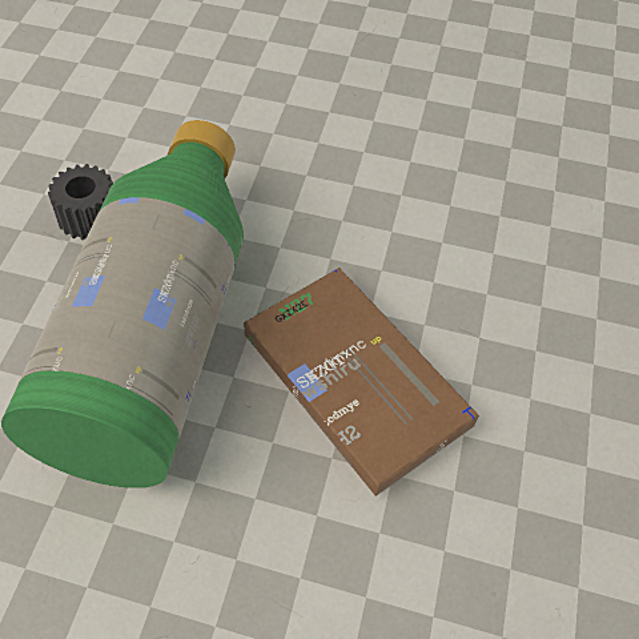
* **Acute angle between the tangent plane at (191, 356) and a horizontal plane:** 71 deg
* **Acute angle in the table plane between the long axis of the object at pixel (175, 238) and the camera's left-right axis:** 79 deg
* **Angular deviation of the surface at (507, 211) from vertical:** 90 deg
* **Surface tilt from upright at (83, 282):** 60 deg
